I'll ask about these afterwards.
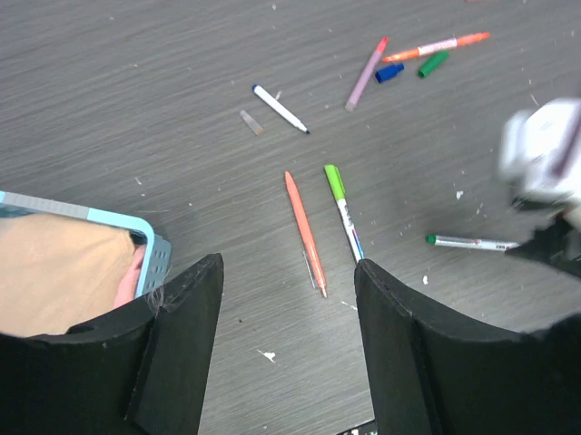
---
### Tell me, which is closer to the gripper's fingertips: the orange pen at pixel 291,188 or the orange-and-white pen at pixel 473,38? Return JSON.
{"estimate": "orange pen"}

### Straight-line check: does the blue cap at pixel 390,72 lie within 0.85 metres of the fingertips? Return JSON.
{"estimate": true}

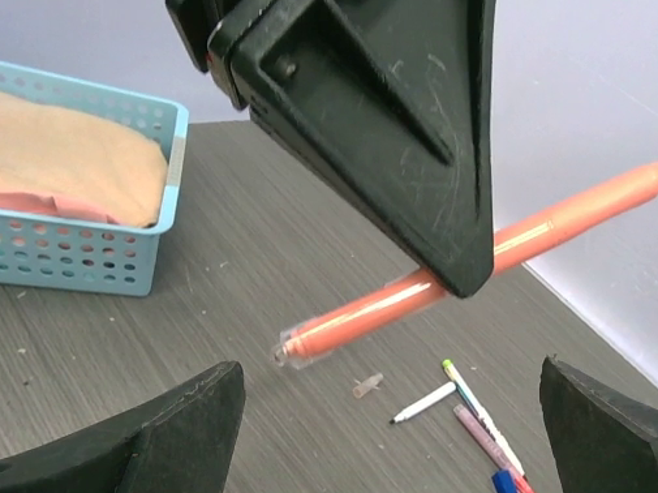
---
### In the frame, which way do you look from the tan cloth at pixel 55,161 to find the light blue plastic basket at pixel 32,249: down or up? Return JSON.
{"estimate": "down"}

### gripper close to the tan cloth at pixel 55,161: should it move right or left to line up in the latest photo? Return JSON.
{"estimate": "left"}

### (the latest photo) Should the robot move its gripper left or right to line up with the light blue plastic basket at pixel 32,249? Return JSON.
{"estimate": "left"}

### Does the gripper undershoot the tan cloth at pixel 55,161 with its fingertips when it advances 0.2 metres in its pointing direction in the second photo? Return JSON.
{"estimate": true}

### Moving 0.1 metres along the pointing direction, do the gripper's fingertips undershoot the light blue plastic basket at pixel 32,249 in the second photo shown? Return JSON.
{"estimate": true}

